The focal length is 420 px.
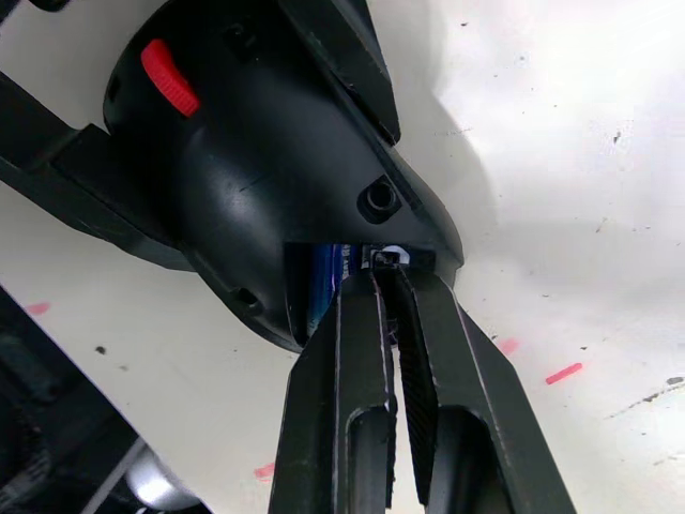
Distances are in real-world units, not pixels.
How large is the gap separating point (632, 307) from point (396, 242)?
8.4 centimetres

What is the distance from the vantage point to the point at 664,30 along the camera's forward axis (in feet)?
0.349

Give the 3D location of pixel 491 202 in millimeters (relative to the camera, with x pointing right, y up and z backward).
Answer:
(44, 14, -123)

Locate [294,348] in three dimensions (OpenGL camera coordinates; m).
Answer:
(-0.013, -0.027, -0.116)

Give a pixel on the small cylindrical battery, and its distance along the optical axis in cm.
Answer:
(326, 281), 10.6 cm

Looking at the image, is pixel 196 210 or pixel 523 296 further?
pixel 523 296

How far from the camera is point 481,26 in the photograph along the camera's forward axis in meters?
0.112

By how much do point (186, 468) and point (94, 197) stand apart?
0.429 ft

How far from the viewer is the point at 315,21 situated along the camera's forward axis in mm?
81

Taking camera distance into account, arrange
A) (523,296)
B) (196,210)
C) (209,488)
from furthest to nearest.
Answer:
1. (209,488)
2. (523,296)
3. (196,210)

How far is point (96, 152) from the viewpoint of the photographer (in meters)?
0.099

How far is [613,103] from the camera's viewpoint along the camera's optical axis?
113 mm

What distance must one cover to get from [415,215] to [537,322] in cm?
6.4

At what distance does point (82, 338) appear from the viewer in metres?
0.161

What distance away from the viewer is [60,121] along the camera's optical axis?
99 millimetres

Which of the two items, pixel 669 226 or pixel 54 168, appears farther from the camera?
pixel 669 226

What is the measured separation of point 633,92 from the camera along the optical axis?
11.2cm
